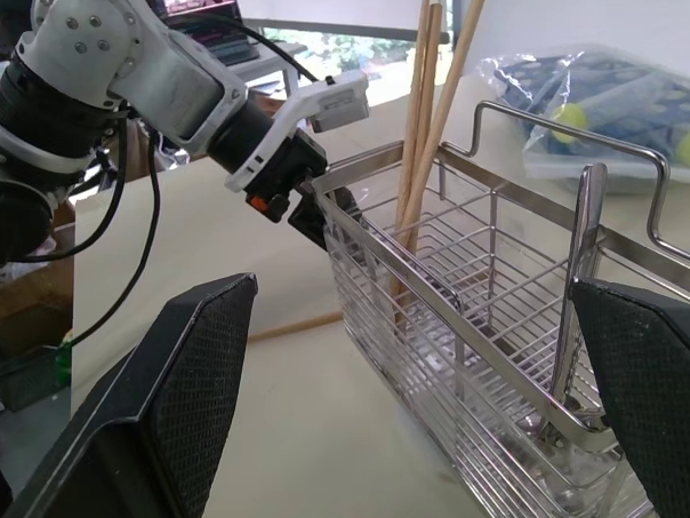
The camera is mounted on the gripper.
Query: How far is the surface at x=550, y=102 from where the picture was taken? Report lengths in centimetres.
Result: Estimated at 49.5 cm.
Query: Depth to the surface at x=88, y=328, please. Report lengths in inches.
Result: It's 16.0 in away.
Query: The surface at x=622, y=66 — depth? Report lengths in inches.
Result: The depth is 19.7 in.
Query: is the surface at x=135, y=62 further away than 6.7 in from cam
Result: yes
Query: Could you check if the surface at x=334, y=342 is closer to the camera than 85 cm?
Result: yes
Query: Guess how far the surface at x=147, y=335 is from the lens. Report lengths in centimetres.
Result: Maybe 6.9 cm.
